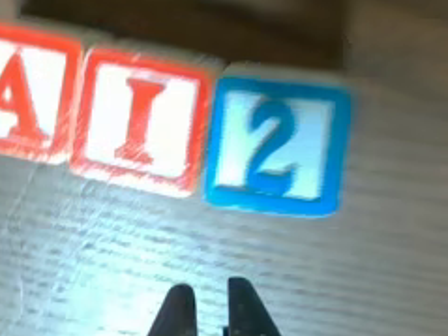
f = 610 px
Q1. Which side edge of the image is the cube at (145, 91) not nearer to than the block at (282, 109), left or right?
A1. right

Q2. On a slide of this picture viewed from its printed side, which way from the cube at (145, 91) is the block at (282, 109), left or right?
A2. right

